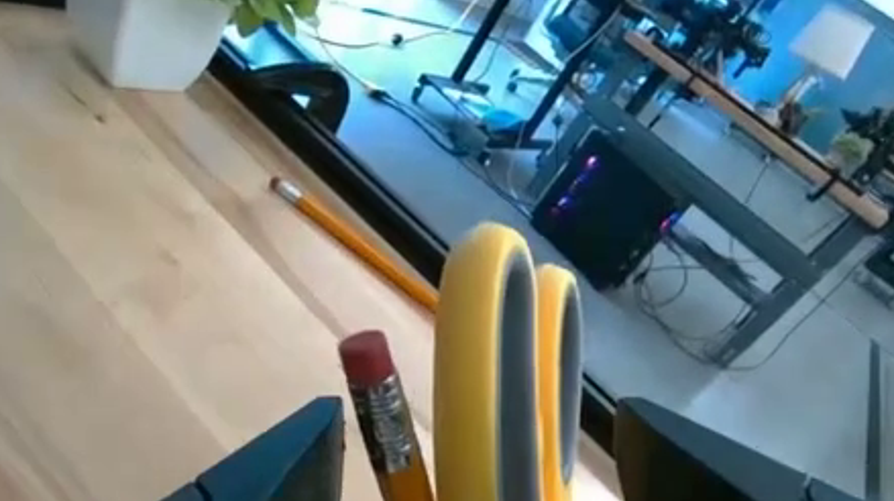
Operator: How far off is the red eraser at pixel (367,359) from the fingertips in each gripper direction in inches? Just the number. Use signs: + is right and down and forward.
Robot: -0.7, -0.7, -0.6
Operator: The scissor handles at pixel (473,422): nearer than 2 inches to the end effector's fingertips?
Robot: Yes
